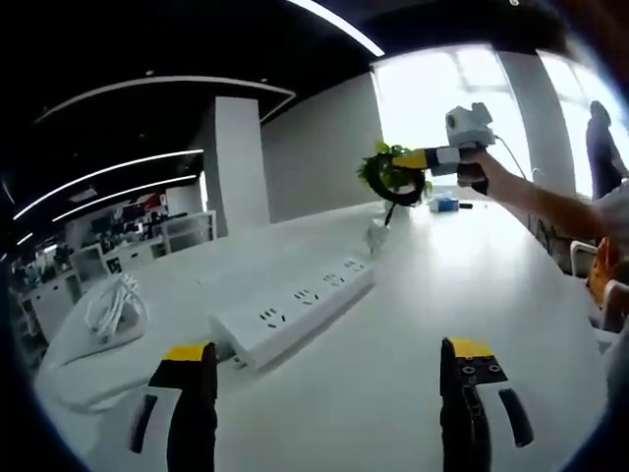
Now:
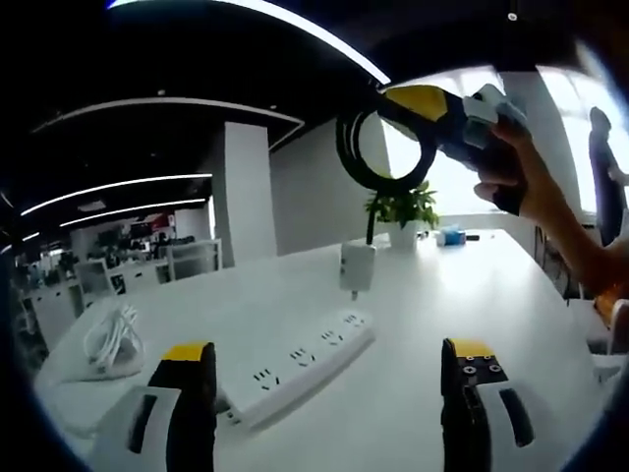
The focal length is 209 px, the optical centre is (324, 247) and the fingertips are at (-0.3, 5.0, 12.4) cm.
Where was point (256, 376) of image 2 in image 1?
[261, 315]
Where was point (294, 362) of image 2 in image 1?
[298, 301]
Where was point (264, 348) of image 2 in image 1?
[268, 292]
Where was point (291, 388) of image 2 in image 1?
[297, 328]
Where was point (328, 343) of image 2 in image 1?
[330, 284]
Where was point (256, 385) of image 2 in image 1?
[262, 324]
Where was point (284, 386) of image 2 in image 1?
[289, 327]
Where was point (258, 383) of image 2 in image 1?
[265, 322]
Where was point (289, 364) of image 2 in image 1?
[294, 303]
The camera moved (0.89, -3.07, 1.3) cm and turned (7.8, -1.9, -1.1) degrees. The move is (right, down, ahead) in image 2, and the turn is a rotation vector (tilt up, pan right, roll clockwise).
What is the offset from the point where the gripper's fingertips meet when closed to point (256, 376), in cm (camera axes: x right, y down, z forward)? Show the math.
In image 1: (261, 315)
Lens distortion: too large to triangulate
Depth ~ 15.4 cm
Right of the camera ~ -6.1 cm
Down from the camera ~ 11.5 cm
Offset = (right, down, depth) - fingertips = (-6.1, 11.5, 15.4) - (-0.3, 5.0, 12.4) = (-5.8, 6.5, 3.0) cm
Would closing now pinch that exact spot? no
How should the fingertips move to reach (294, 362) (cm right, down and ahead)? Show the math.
In image 1: (298, 301)
Lens distortion: too large to triangulate
Depth ~ 17.7 cm
Right of the camera ~ -2.8 cm
Down from the camera ~ 11.0 cm
Offset = (right, down, depth) - fingertips = (-2.8, 11.0, 17.7) - (-0.3, 5.0, 12.4) = (-2.5, 6.0, 5.3) cm
Would closing now pinch that exact spot? no
